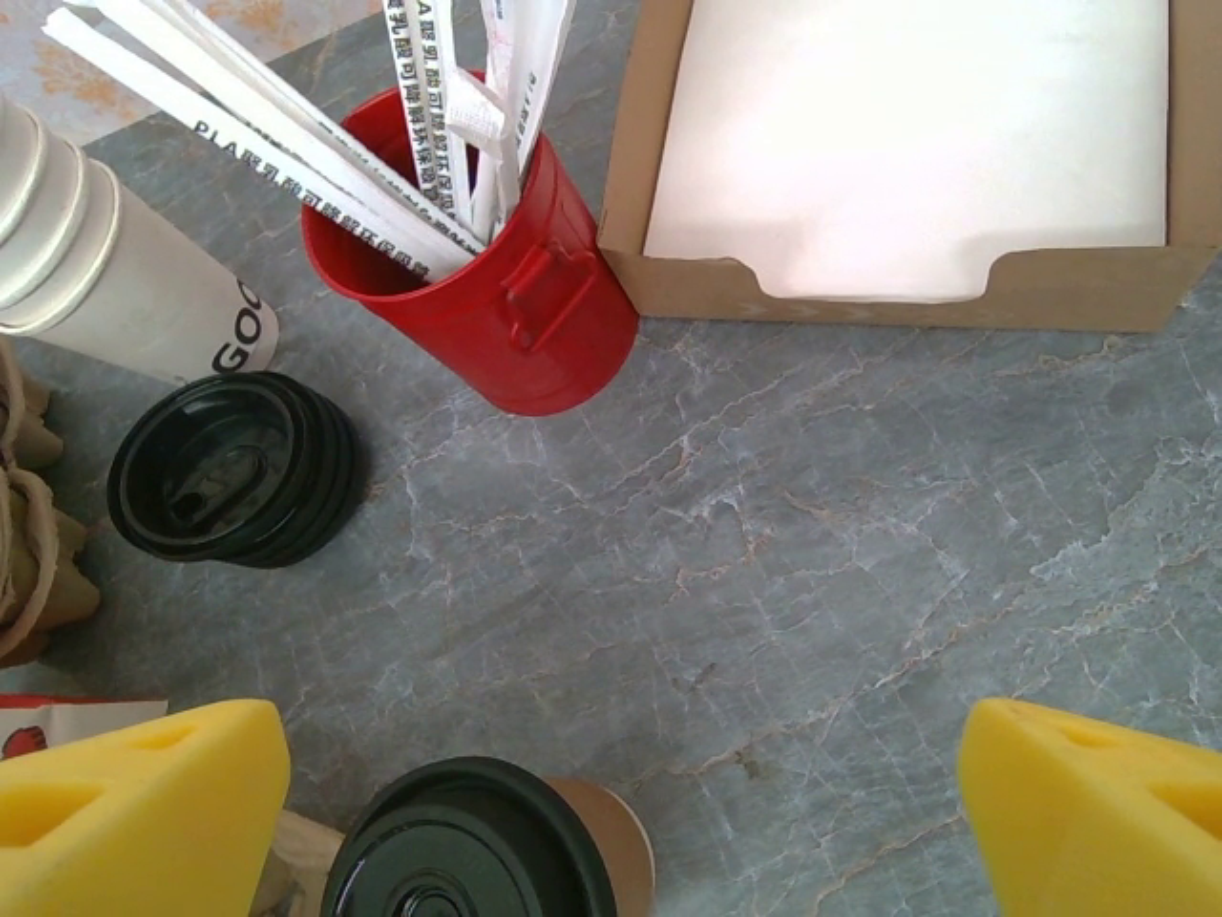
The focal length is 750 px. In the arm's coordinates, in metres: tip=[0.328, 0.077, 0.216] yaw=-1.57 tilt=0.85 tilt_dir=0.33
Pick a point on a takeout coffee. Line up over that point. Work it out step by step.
Takeout coffee: pixel (468, 849)
Where the gripper would land: (812, 721)
Error right in the picture ≈ -0.078 m
Error up in the picture ≈ -0.031 m
Picture right, in the arm's axes = (cos(yaw), sin(yaw)) = (cos(-1.57), sin(-1.57)) = (0.001, -1.000)
Picture up, in the arm's axes = (-sin(yaw), cos(yaw)) = (1.000, 0.001)
Move = error right × picture right + error up × picture up = -0.078 × (0.001, -1.000) + (-0.031) × (1.000, 0.001) = (-0.031, 0.078) m
Goal = tip + move = (0.328, 0.077) + (-0.031, 0.078) = (0.297, 0.155) m
Distance to move = √((-0.031)² + 0.078²) = 0.084 m
Already lined up (within 0.02 m)? 0.084 ≥ 0.02, so no
